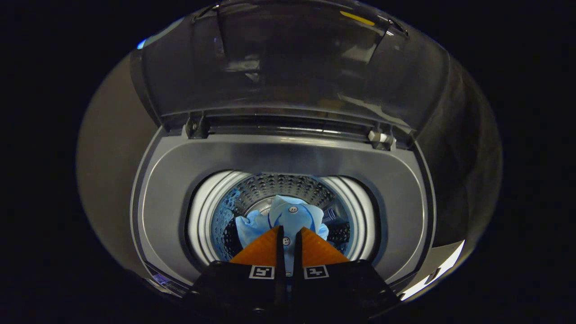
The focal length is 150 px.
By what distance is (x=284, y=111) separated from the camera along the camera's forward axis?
150 millimetres

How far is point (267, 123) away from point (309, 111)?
54 millimetres

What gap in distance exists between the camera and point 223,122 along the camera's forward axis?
168mm

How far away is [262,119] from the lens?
0.167 meters

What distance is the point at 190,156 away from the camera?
0.168 meters

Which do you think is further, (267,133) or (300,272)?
(267,133)

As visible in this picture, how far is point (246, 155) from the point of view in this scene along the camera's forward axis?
0.177m

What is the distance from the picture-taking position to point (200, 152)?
6.71 inches

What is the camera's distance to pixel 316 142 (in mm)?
159

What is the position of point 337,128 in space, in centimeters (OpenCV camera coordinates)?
(5.8, -5.6, 17.2)

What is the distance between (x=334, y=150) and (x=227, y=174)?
17.3 centimetres

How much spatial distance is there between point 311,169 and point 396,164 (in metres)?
0.120

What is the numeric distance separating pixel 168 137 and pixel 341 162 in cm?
24.9

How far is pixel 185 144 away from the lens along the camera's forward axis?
15.0 centimetres

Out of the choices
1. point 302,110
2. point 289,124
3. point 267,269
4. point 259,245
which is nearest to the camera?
point 267,269

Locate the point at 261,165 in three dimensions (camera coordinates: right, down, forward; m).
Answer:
(-0.039, -0.004, 0.196)

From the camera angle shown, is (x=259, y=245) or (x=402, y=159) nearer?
(x=259, y=245)

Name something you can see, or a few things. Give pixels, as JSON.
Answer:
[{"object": "washer drum", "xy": [288, 189]}, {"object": "raised lid", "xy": [292, 63]}, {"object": "light blue shirt", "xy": [291, 218]}]
